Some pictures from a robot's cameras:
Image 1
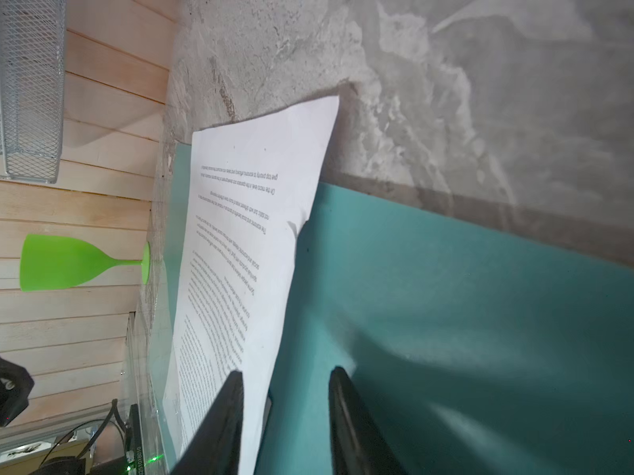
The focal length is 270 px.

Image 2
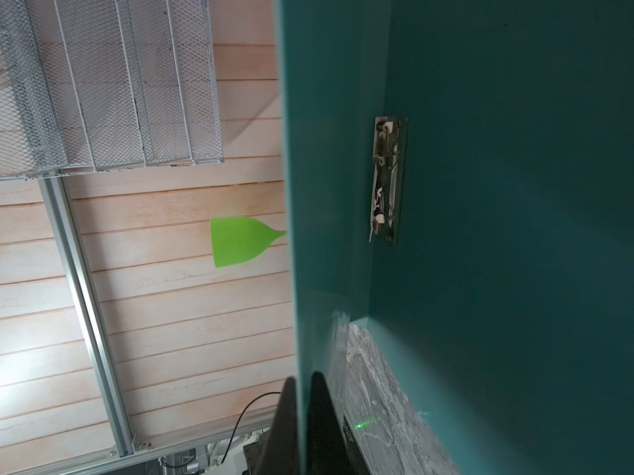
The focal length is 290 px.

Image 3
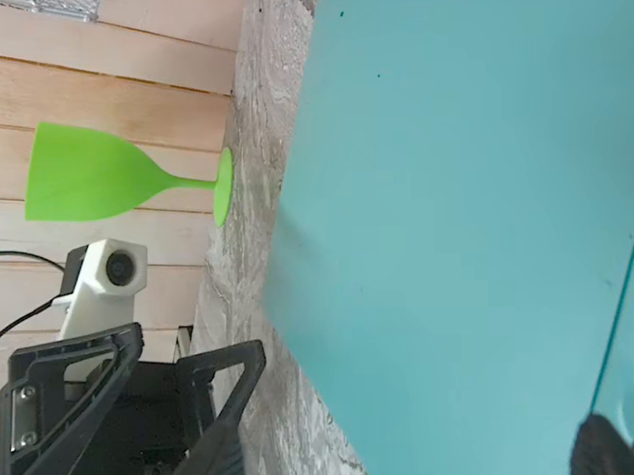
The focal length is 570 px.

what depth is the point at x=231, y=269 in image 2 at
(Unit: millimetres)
644 millimeters
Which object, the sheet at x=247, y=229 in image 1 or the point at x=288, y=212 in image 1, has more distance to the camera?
The sheet at x=247, y=229 in image 1
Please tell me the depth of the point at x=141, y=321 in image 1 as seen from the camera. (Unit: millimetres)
456 millimeters
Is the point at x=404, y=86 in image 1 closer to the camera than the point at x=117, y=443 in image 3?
Yes
